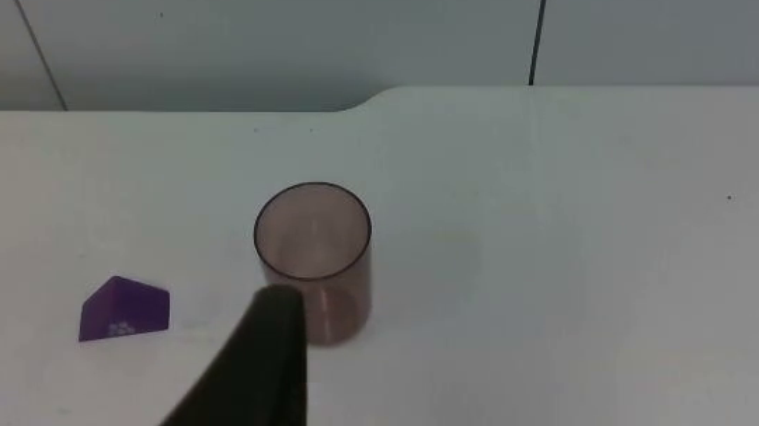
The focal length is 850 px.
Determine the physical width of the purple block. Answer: around 0.037 m
